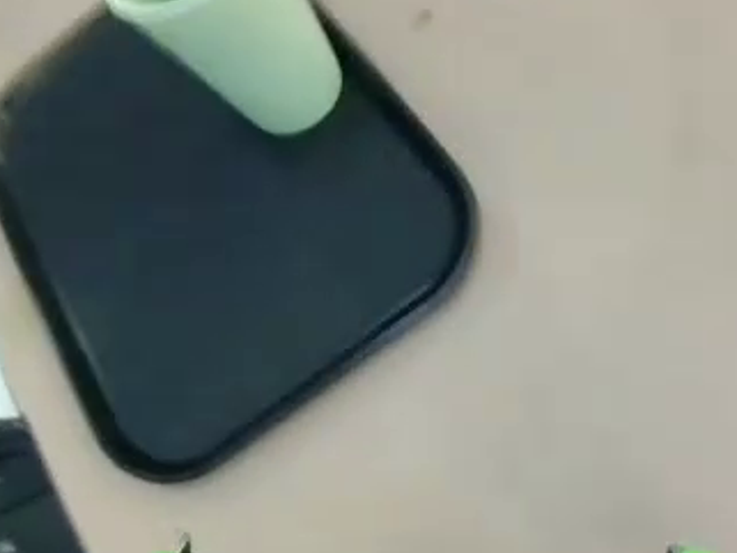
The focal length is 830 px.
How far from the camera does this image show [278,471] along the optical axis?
1.473ft

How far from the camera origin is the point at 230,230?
49.7cm

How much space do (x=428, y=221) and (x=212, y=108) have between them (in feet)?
0.559

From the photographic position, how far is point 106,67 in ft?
1.871

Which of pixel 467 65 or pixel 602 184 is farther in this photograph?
pixel 467 65

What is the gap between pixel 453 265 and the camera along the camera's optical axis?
1.462 feet

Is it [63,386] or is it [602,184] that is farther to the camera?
[63,386]

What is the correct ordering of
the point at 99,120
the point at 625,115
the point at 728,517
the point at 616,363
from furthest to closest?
the point at 99,120
the point at 625,115
the point at 616,363
the point at 728,517

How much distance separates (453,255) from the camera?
1.474 feet

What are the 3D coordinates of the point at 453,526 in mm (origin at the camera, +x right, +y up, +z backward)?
(43, -129, -415)

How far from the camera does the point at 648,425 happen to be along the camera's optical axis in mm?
402

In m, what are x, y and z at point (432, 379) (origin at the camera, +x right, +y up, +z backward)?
(0.034, -0.055, -0.441)

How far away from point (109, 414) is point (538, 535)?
0.854 feet

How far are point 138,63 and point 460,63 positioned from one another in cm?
22.9

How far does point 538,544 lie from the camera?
0.400 meters

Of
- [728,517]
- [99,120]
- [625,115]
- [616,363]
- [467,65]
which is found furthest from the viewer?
[99,120]

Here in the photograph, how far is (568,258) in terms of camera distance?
43.9 cm

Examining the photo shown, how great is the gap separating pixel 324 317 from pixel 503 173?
12.9cm

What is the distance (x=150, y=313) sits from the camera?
1.628ft

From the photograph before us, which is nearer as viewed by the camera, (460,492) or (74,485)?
(460,492)

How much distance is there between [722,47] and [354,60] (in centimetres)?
22.2

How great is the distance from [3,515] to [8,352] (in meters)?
0.201

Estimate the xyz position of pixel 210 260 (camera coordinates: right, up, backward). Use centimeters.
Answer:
(-9.5, 1.0, -49.5)
